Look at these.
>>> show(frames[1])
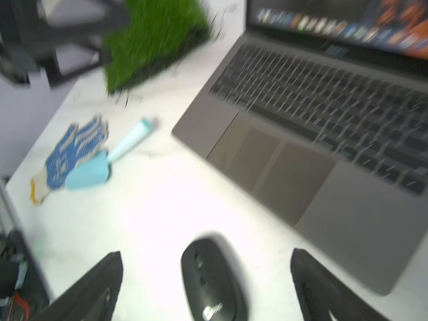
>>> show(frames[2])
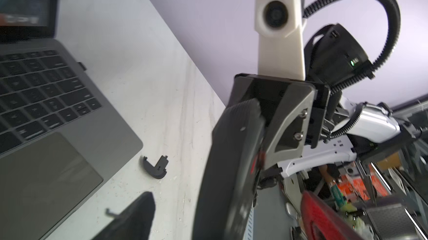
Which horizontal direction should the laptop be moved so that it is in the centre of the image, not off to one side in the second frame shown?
right

